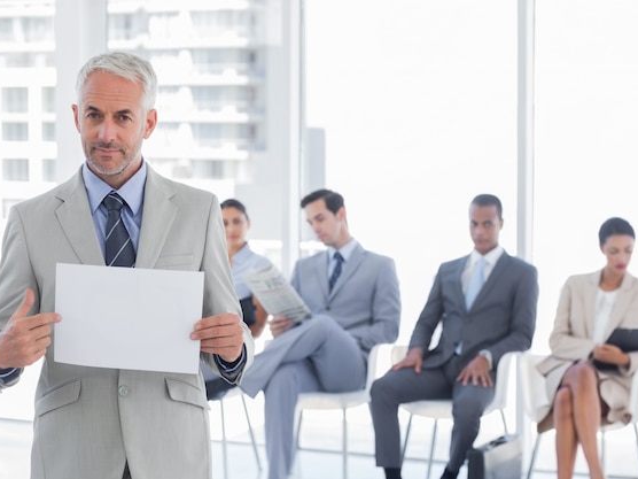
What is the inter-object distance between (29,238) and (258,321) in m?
4.09

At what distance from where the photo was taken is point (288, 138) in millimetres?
7143

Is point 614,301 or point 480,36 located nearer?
point 614,301

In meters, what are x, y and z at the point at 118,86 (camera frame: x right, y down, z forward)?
(-0.37, -0.28, 2.01)

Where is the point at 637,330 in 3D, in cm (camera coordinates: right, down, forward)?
(157, 45, 534)

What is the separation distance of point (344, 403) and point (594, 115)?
2316 millimetres

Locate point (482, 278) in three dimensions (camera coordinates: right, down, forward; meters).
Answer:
(0.87, 0.21, 5.75)

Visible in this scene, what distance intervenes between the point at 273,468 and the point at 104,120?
11.9 ft

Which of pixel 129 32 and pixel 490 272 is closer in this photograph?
pixel 490 272

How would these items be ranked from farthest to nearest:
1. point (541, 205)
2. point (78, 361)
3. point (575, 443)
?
point (541, 205) → point (575, 443) → point (78, 361)

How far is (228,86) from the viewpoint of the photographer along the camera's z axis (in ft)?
23.8

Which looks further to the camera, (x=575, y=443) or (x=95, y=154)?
(x=575, y=443)

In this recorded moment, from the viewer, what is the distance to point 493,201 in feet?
19.0

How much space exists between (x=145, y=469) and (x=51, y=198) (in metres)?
0.54

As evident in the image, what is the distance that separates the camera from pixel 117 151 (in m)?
2.00

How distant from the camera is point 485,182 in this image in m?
6.69

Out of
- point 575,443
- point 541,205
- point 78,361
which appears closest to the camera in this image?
point 78,361

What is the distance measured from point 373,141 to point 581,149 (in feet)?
4.38

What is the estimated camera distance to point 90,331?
75.6 inches

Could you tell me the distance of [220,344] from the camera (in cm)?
191

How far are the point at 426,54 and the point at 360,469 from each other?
2.60 m

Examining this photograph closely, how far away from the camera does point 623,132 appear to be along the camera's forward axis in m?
6.35

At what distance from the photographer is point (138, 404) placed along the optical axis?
1983 mm
